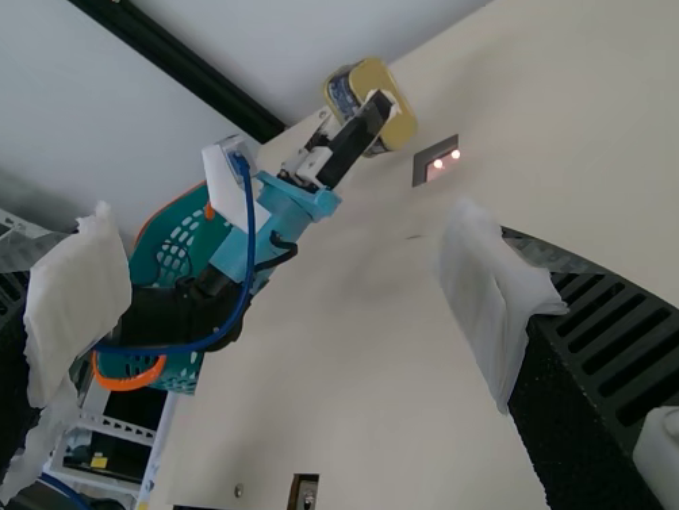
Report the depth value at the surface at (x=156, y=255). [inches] Approx. 40.6 inches.
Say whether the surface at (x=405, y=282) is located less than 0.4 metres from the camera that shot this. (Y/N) N.
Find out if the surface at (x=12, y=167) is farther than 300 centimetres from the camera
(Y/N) N.
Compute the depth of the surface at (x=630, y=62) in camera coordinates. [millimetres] Approx. 483 millimetres.
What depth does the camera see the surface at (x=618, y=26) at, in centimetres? Approx. 51.1 centimetres.
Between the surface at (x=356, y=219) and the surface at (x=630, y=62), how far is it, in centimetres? Approx. 32.7 centimetres.
